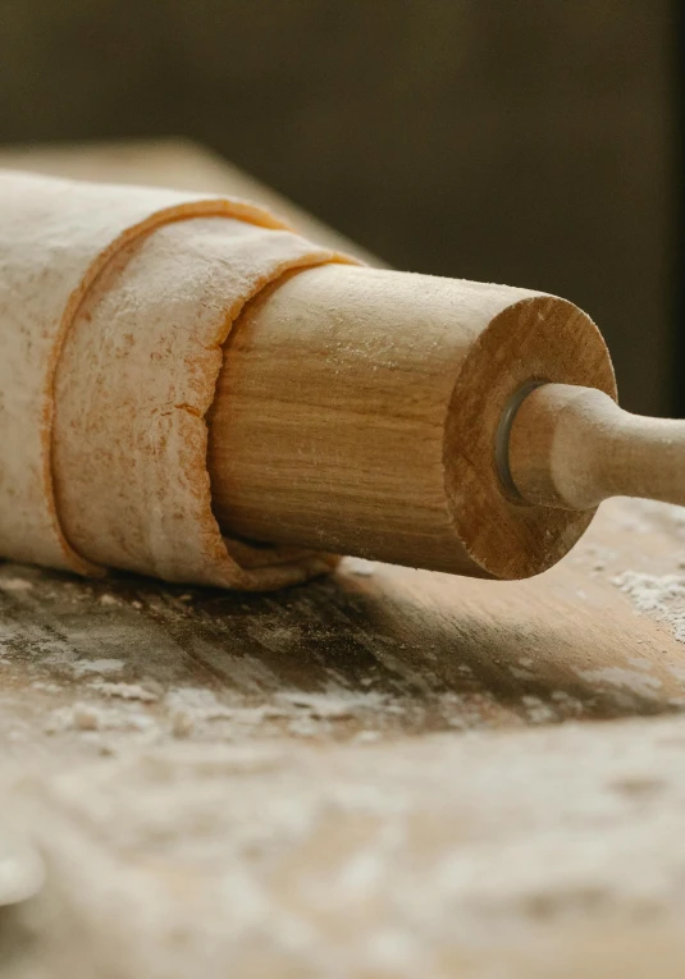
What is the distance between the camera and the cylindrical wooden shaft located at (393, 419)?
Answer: 51.7 centimetres
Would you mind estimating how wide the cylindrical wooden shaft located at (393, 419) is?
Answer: 7.0 centimetres
